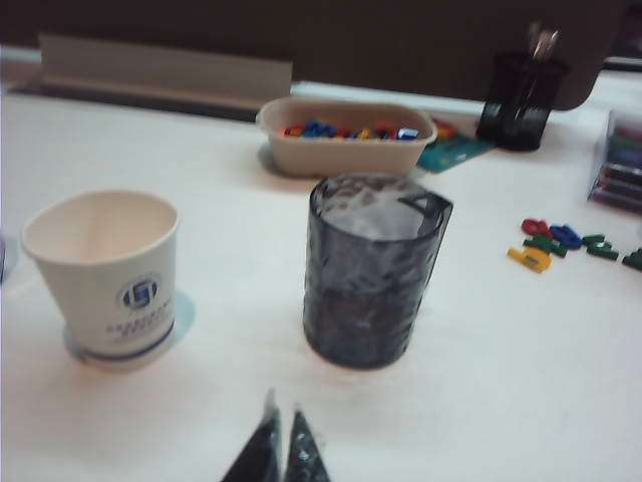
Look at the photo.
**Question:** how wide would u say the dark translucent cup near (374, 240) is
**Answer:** ~7.0 cm

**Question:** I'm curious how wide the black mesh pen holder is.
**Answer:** ~7.7 cm

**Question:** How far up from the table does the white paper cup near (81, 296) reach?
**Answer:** ~8.5 cm

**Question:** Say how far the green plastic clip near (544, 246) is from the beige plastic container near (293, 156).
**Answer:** ~24.6 cm

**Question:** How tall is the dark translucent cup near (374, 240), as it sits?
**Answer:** ~9.7 cm

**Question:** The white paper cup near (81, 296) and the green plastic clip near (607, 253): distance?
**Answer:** ~40.3 cm

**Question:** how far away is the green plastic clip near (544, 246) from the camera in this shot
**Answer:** ~39.8 cm

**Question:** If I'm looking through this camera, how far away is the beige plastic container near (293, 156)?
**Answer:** ~45.5 cm

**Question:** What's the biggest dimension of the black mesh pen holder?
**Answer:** ~11.1 cm

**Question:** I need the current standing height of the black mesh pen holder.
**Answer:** ~9.4 cm

